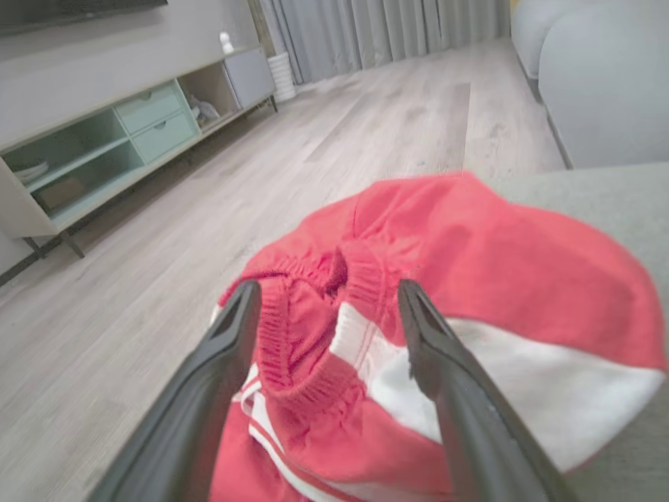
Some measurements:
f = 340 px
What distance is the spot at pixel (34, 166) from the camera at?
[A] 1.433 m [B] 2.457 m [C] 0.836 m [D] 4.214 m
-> A
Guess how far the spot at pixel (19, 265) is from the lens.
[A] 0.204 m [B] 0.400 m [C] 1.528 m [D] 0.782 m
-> C
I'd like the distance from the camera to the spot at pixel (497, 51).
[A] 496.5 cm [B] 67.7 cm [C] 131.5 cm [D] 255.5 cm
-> D
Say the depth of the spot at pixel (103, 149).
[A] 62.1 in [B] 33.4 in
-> A
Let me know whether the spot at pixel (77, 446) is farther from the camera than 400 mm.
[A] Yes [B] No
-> A
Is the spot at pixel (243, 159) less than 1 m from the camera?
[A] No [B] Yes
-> A
